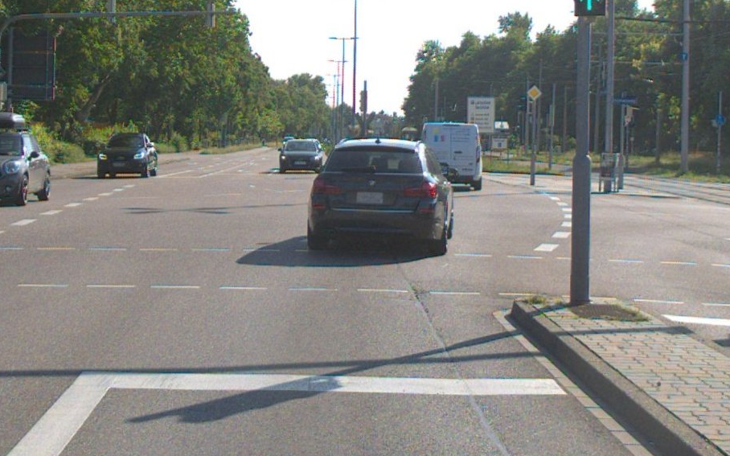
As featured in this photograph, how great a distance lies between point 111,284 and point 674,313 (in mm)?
5475

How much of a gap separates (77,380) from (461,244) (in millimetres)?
11221

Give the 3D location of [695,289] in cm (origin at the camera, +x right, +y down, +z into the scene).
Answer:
(357, 63, 1436)

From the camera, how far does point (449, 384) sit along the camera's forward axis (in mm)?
8199

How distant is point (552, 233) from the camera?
21.8 metres

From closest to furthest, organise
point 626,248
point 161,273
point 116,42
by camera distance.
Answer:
point 161,273 → point 626,248 → point 116,42

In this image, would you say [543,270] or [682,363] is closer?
[682,363]

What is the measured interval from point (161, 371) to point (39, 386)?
2.76 feet

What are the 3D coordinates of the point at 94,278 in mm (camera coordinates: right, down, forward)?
(-2829, 506, 13537)

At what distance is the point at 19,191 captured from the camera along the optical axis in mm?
28018

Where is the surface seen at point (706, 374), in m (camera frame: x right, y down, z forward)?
(2.05, 0.83, 8.03)

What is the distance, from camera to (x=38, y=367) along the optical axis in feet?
27.8

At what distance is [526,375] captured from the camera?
28.1 ft

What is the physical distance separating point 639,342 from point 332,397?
2517mm

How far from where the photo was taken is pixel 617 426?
7.09 meters

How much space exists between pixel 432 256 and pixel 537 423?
9.65 m

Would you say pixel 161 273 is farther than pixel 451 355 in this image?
Yes

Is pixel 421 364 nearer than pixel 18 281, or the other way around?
pixel 421 364

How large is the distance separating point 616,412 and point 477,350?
2213mm

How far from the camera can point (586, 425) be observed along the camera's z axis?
23.5ft

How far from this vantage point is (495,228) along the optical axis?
22564 millimetres

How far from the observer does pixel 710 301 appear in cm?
1325

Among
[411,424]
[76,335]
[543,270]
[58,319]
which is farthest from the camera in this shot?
[543,270]
